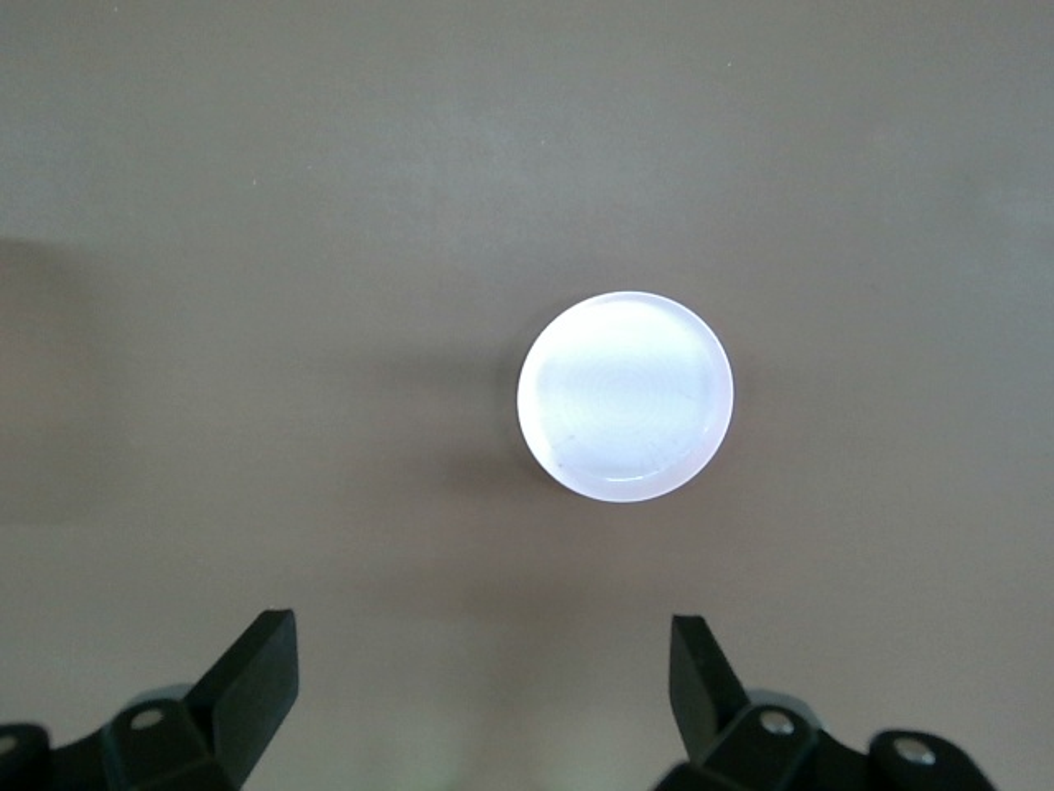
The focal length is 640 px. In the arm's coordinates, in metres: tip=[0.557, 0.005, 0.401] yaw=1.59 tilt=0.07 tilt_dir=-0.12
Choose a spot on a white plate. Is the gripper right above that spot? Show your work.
White plate: pixel (623, 399)
Where the gripper would land: (518, 383)
Gap right in the picture ≈ 0.093 m
Gap up in the picture ≈ -0.019 m
Picture right, in the arm's axes = (cos(yaw), sin(yaw)) = (cos(1.59), sin(1.59)) = (-0.019, 1.000)
Picture up, in the arm's axes = (-sin(yaw), cos(yaw)) = (-1.000, -0.019)
Move = gap right × picture right + gap up × picture up = 0.093 × (-0.019, 1.000) + (-0.019) × (-1.000, -0.019) = (0.017, 0.093) m
New position = tip + move = (0.557, 0.005) + (0.017, 0.093) = (0.574, 0.098) m
Distance to move = √(0.017² + 0.093²) = 0.095 m
Lined up (within 0.02 m)? 0.095 ≥ 0.02, so no
